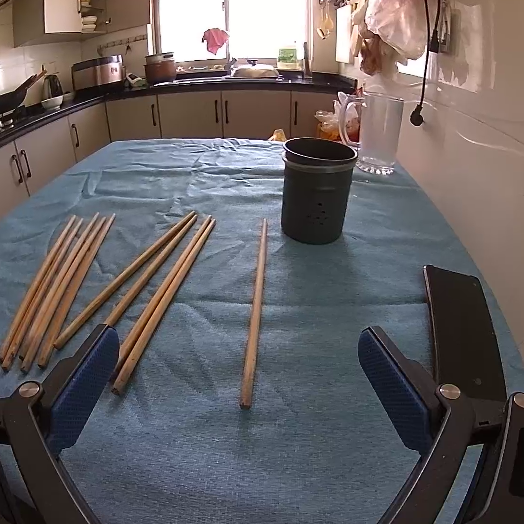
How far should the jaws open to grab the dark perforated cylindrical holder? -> 7.1 cm
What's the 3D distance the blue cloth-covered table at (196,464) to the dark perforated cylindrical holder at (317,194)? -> 25.5 cm
